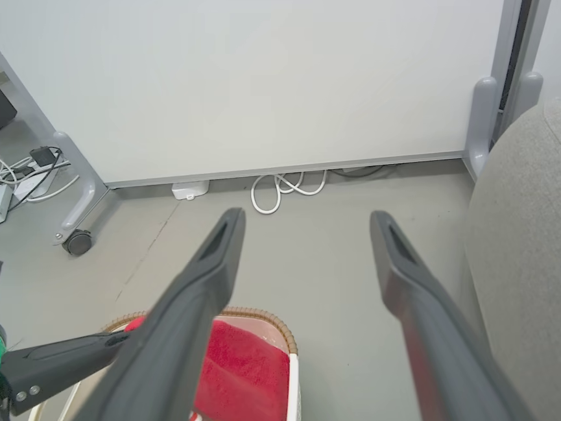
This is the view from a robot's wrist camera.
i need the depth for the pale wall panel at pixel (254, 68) About 611 mm.
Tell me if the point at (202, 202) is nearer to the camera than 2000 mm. yes
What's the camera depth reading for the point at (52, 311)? About 716 mm.
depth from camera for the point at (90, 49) Looks like 636 mm.
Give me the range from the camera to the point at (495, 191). I'd estimate 325 mm.
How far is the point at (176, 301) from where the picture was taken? Approximately 75 mm.
